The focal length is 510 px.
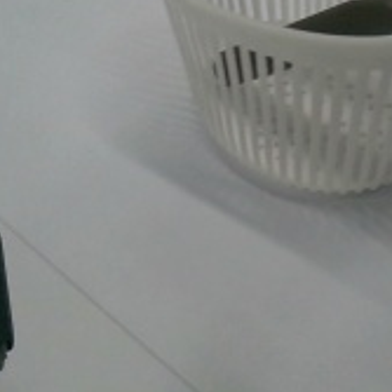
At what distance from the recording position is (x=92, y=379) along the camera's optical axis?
0.677 ft

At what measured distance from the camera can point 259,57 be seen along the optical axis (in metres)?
0.176

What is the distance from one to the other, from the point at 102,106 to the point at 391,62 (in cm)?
17.8

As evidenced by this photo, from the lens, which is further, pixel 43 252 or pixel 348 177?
pixel 43 252

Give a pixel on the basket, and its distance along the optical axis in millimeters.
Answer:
(327,108), 188 millimeters

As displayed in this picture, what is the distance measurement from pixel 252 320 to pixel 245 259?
0.028 metres

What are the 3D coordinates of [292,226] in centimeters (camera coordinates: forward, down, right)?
(22.9, 1.4, 4.4)

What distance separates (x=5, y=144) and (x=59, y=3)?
12.2 centimetres

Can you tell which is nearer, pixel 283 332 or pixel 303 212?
pixel 283 332

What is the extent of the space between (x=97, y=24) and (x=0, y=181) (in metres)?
0.126

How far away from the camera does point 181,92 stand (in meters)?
0.289

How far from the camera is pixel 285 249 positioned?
22.3 centimetres

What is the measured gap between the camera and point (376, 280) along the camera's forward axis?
0.682 feet

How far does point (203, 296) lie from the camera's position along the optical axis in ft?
0.715

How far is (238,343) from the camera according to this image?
0.204m

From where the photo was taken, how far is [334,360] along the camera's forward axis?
19.3cm

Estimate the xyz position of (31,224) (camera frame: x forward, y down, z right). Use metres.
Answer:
(0.257, 0.014, -0.082)

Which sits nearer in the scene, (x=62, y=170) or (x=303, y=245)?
(x=303, y=245)
